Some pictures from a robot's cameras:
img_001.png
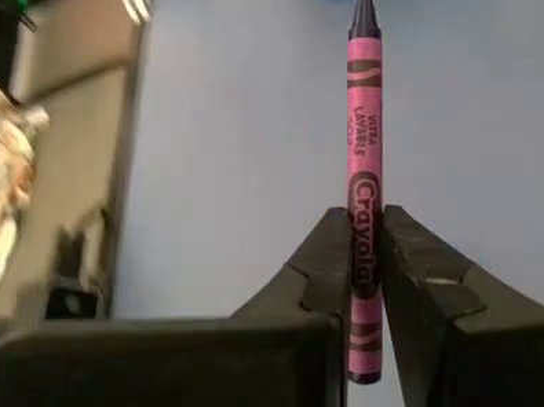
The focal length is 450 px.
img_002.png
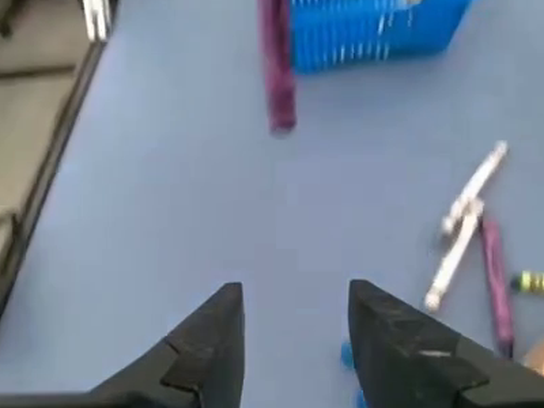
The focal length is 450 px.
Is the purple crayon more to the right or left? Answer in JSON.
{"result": "right"}
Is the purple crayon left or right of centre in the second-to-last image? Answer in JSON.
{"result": "right"}
